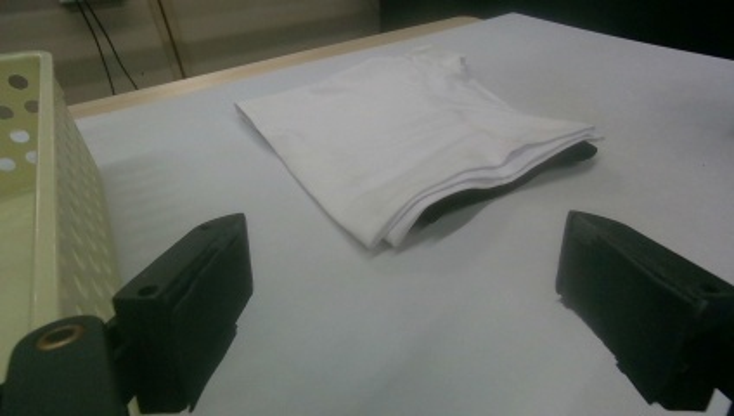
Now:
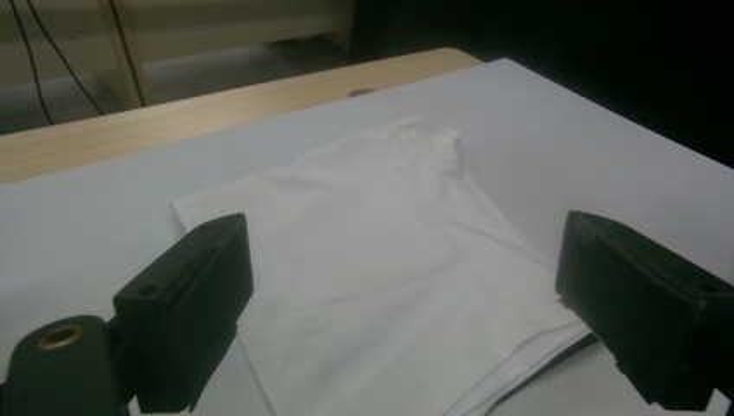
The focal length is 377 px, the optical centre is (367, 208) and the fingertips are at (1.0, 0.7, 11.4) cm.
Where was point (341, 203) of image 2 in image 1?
[365, 99]
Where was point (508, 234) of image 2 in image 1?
[503, 107]
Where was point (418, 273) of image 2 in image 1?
[426, 129]
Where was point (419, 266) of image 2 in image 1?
[428, 126]
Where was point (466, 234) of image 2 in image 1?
[469, 109]
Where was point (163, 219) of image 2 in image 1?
[230, 119]
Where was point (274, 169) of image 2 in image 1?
[312, 85]
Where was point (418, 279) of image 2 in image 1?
[426, 133]
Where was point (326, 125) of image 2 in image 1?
[351, 60]
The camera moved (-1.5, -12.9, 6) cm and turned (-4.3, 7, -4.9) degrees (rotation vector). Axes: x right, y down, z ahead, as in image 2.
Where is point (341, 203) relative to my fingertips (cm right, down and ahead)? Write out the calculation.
Same point in image 1: (365, 99)
Lens distortion: small
Without the rotation = (365, 99) rotated by (4.3, -7, 4.9) degrees = (329, 65)
Shift in y = 65 - 203 = -138 px
Pixels from centre = 65 - 208 = -143 px
Depth = (focal length * move down - pixels from centre * move ahead) / shift = (377 * (-12.9) - (-143) * 6) / (-138) = (-4863.3 - (-858)) / (-138) = -4005.3 / (-138) = 29.0 cm
Right of the camera = (x - centre x) * depth / focal length = (341 - 367) * 29.0 / 377 = -2.0 cm
Down from the camera = (y - centre y) * depth / focal length = (203 - 208) * 29.0 / 377 = -0.4 cm
Offset = (right, down, depth) - fingertips = (-2.0, -0.4, 29.0) - (1.0, 0.7, 11.4) = (-3.0, -1.1, 17.6) cm
Between the fingers? no
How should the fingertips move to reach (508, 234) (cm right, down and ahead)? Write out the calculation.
Same point in image 1: (503, 107)
Lens distortion: small
Without the rotation = (503, 107) rotated by (4.3, -7, 4.9) degrees = (464, 90)
Shift in y = 90 - 234 = -144 px
Pixels from centre = 90 - 208 = -118 px
Depth = (focal length * move down - pixels from centre * move ahead) / shift = (377 * (-12.9) - (-118) * 6) / (-144) = (-4863.3 - (-708)) / (-144) = -4155.3 / (-144) = 28.9 cm
Right of the camera = (x - centre x) * depth / focal length = (508 - 367) * 28.9 / 377 = 10.8 cm
Down from the camera = (y - centre y) * depth / focal length = (234 - 208) * 28.9 / 377 = 2.0 cm
Offset = (right, down, depth) - fingertips = (10.8, 2.0, 28.9) - (1.0, 0.7, 11.4) = (9.8, 1.3, 17.5) cm
Between the fingers? no
